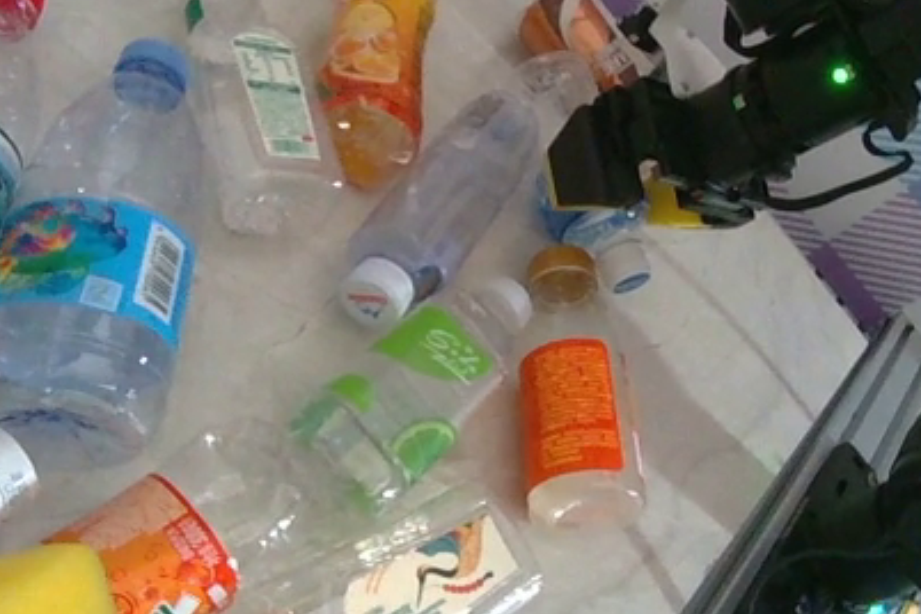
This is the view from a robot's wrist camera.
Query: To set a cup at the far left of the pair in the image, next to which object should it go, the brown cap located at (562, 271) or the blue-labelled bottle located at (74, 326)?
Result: The blue-labelled bottle
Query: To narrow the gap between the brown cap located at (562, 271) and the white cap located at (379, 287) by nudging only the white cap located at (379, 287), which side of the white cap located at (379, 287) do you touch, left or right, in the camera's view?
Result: Left
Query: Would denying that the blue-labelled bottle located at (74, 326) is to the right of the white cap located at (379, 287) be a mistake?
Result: No
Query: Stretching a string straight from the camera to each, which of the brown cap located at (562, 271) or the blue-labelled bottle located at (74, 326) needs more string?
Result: The brown cap
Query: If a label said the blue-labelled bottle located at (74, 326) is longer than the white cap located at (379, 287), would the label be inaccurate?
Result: No
